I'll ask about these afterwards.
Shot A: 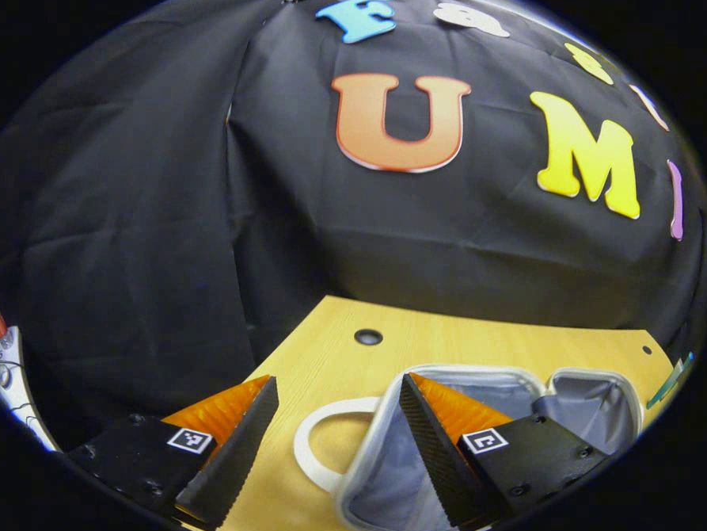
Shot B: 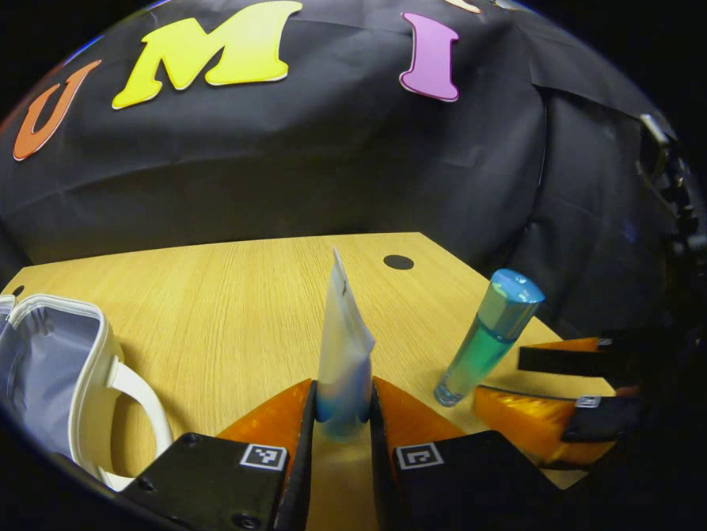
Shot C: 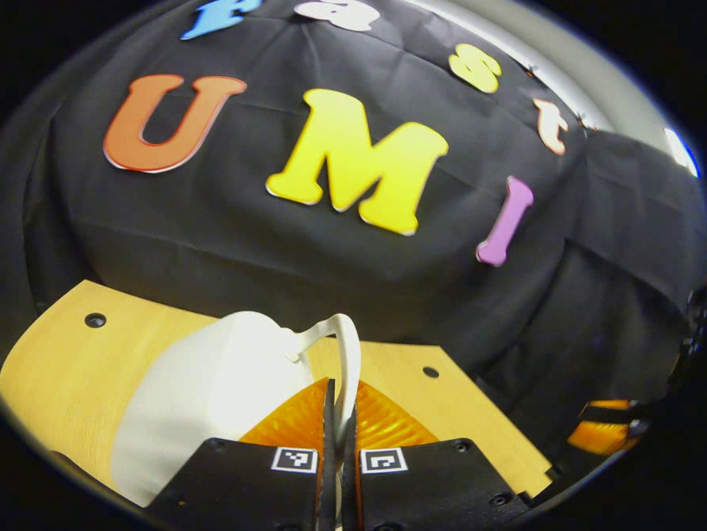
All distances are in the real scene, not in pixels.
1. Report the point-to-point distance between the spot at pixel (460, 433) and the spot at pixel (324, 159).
696 millimetres
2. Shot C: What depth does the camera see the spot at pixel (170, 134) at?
337 millimetres
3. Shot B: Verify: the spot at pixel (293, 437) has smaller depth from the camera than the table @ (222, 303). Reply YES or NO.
YES
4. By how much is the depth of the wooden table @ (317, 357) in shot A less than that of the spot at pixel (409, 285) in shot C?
251 millimetres
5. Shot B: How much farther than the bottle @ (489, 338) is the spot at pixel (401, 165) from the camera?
318 millimetres
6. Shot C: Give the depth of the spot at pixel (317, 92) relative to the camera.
389 millimetres
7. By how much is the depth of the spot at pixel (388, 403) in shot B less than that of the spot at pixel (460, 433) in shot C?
277 millimetres
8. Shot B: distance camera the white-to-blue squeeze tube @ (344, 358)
101 millimetres
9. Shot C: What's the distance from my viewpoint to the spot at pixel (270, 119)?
391 millimetres
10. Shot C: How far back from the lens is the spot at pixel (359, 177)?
469 millimetres
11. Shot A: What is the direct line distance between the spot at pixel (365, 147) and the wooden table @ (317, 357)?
456 millimetres
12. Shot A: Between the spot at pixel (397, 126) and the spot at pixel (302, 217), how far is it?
304 millimetres
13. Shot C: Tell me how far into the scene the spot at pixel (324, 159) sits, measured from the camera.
441 millimetres
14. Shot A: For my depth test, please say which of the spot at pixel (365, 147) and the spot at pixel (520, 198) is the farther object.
the spot at pixel (365, 147)
